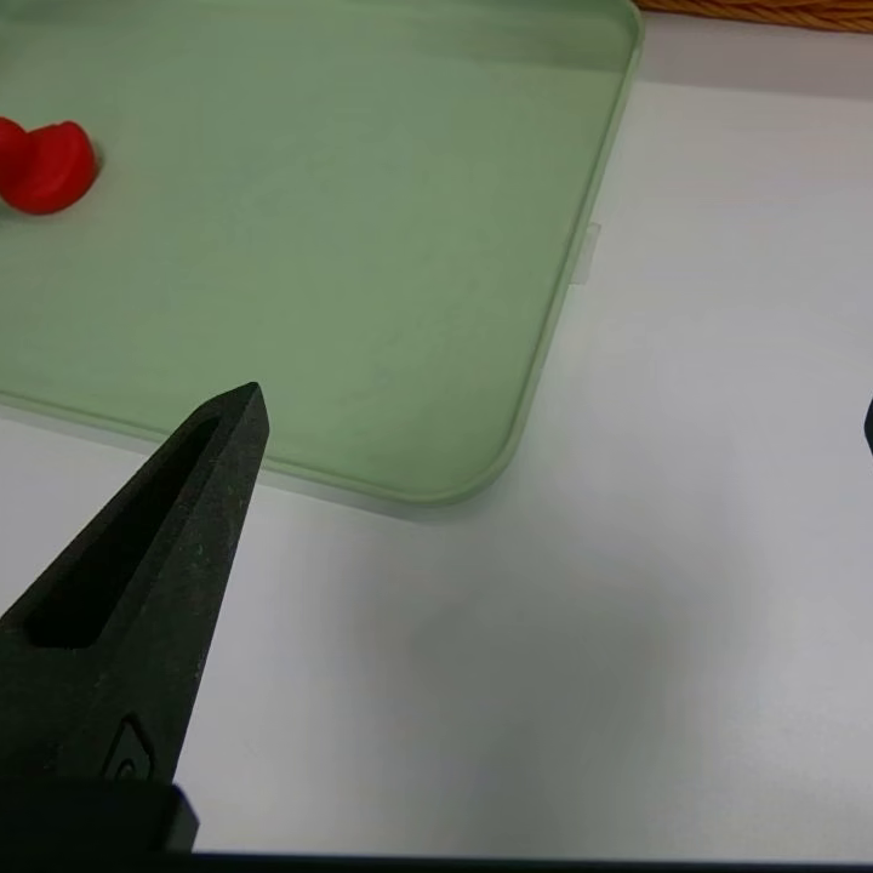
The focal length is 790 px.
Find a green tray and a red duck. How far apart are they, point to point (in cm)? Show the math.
Green tray: pixel (314, 246), depth: about 34.2 cm
Red duck: pixel (39, 161), depth: about 36.4 cm
Gap in the image plane: about 14.1 cm
Depth gap = 36.4 - 34.2 = 2.2 cm
Straight-line distance = sqrt(gap in the image plane^2 + depth gap^2) = sqrt(14.1^2 + 2.2^2) = 14.3 cm
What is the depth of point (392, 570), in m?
0.28
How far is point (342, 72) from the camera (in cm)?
38.6
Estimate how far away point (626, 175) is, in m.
0.34
